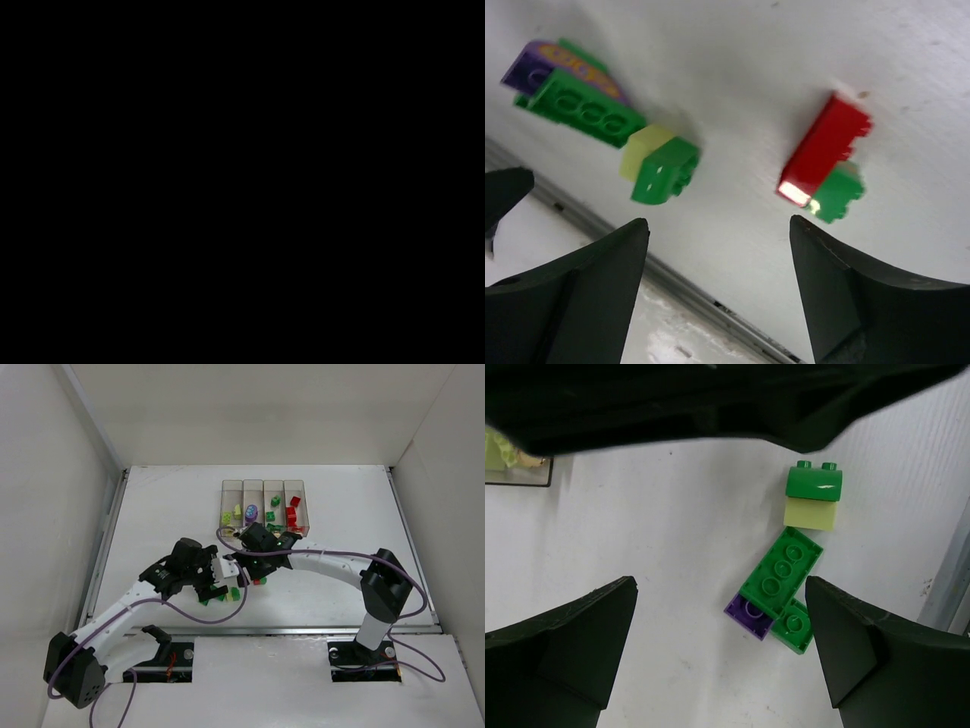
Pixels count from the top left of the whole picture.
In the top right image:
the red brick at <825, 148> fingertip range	7 cm
